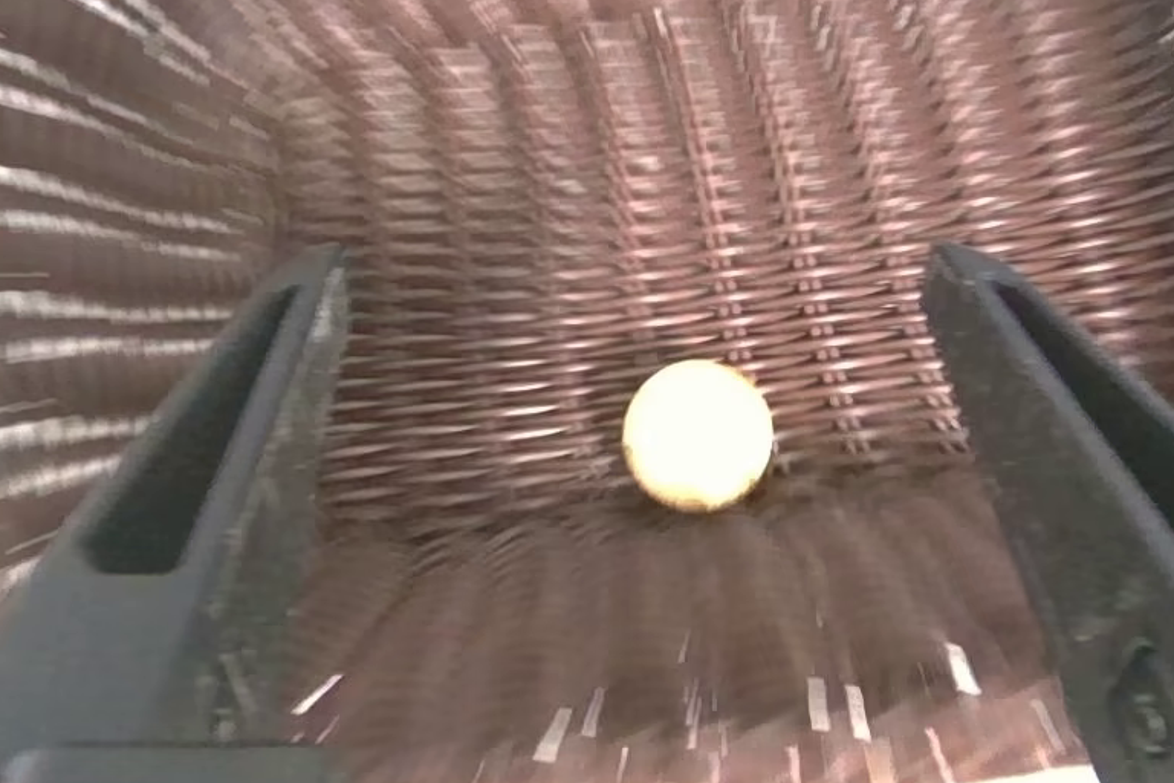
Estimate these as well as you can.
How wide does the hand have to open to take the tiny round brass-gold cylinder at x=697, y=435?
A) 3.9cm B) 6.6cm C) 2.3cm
A) 3.9cm
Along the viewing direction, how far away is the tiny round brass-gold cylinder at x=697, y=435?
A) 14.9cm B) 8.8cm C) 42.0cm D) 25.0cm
D) 25.0cm
